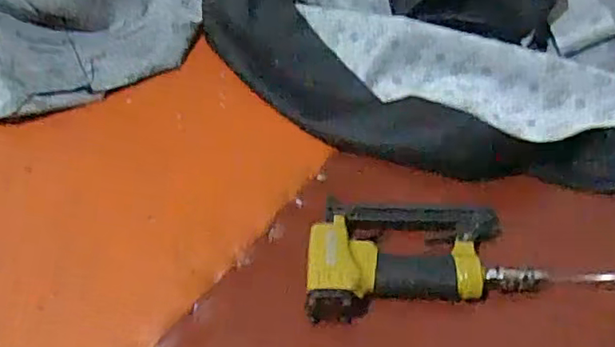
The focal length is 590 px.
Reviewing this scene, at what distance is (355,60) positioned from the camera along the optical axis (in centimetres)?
76.1

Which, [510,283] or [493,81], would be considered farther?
[493,81]

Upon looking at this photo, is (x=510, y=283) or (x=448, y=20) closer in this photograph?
(x=510, y=283)

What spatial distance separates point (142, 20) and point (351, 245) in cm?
43.8

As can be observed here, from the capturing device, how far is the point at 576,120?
0.704m

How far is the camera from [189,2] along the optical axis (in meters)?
0.851

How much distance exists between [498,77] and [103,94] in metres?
0.503

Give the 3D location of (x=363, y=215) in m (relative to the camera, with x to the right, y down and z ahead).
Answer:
(0.059, 0.044, 0.617)

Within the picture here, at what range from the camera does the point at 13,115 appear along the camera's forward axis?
2.351 ft

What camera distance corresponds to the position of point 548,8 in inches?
31.26

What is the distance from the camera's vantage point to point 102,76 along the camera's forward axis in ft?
2.499

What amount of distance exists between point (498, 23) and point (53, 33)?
0.583m

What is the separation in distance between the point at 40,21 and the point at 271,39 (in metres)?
0.295

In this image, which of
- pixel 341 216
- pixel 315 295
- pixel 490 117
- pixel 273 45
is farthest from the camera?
pixel 273 45

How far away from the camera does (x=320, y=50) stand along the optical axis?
2.561 feet

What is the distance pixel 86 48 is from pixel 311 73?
29.4 centimetres

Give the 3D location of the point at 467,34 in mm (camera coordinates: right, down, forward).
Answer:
(200, -173, 733)

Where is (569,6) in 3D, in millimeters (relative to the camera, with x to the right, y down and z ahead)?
(356, -227, 797)

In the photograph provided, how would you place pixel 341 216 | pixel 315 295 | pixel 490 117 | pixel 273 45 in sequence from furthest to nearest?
pixel 273 45, pixel 490 117, pixel 341 216, pixel 315 295

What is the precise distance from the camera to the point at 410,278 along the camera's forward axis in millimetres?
577

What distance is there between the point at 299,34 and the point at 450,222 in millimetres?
338

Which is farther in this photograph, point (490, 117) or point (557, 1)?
point (557, 1)

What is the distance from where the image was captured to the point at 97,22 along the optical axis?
2.538 feet
